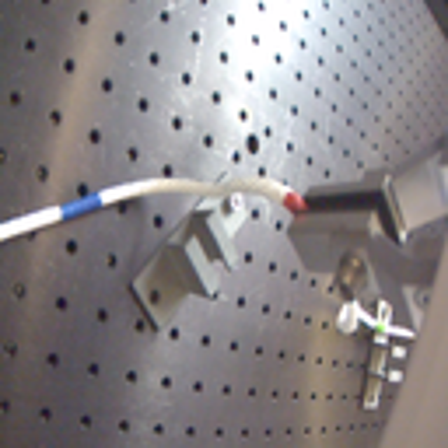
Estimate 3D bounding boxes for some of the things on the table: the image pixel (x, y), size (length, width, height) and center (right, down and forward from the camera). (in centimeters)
gray metal bracket: [183, 267]; [8.4, 5.0, 2.9]; [-1.2, 1.7, 22.5] cm

